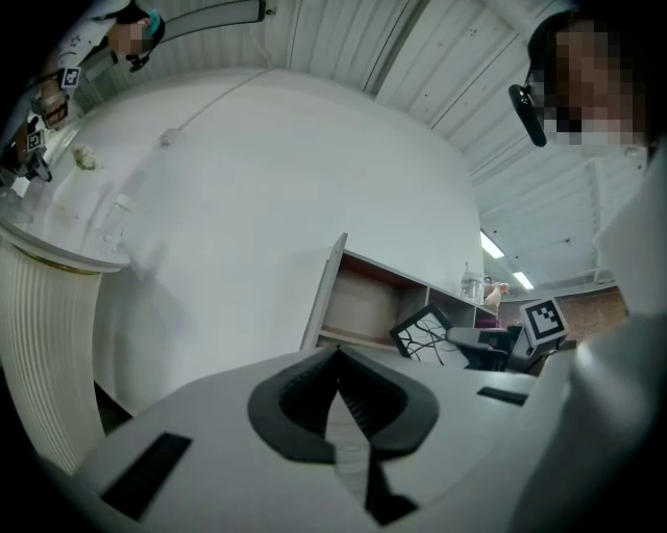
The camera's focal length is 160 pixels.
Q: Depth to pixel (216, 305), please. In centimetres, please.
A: Looks like 43cm.
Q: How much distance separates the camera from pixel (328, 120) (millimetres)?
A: The depth is 751mm.
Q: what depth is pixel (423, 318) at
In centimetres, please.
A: Close to 29cm.
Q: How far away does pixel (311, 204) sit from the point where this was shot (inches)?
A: Roughly 23in.
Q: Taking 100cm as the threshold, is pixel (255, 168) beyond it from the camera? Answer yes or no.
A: No.
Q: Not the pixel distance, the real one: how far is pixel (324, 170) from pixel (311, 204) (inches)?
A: That's roughly 8in.
